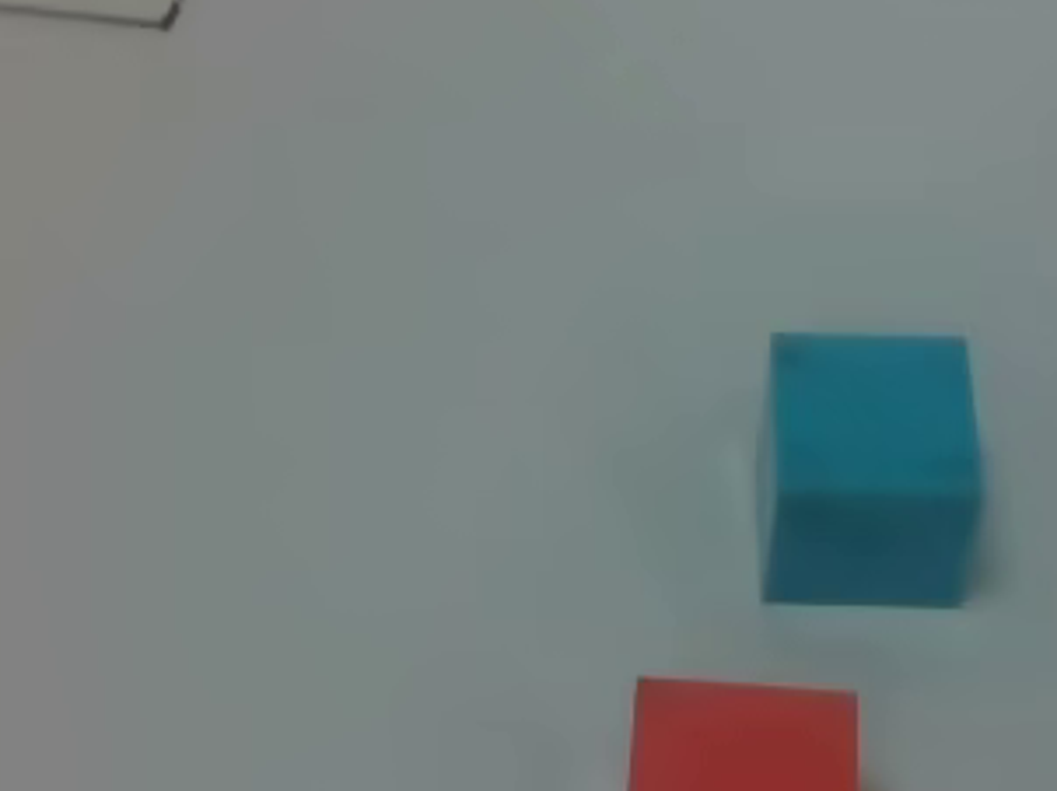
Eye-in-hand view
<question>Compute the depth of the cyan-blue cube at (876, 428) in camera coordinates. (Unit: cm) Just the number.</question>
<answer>41.6</answer>
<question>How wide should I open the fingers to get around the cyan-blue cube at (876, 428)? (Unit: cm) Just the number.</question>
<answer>4.2</answer>
